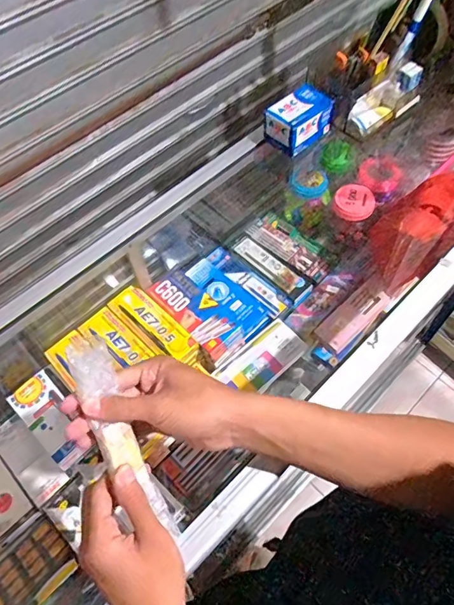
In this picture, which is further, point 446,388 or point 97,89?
point 446,388

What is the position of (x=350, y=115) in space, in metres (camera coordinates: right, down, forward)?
(0.179, -0.270, 0.623)

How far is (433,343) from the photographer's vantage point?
1430 mm

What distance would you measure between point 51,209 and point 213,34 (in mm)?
508

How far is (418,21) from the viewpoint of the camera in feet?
1.929

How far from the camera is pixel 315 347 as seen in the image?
0.718 meters

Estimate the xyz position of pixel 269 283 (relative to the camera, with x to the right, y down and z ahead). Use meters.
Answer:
(0.076, -0.033, 0.761)

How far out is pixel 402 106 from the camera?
2.220 feet

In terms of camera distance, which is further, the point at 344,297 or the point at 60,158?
the point at 60,158

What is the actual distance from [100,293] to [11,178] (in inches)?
13.02

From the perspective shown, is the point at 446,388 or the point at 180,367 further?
the point at 446,388

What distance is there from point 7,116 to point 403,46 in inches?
25.18

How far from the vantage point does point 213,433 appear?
37.2 cm

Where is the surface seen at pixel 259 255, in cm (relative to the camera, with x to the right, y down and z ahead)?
(6.0, -8.7, 78.8)

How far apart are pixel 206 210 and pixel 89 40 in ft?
1.155

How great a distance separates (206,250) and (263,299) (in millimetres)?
144

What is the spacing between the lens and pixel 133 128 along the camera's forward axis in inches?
36.90

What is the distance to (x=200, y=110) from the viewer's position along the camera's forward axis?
104.2 centimetres

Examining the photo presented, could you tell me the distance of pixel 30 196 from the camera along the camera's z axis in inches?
34.57

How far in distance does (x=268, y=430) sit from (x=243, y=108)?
94.9 cm

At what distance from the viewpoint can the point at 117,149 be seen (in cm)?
93.5

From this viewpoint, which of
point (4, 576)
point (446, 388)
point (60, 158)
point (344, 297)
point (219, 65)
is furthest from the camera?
point (446, 388)

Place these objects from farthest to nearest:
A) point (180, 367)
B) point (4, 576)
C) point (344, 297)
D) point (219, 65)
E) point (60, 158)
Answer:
point (219, 65), point (60, 158), point (344, 297), point (4, 576), point (180, 367)
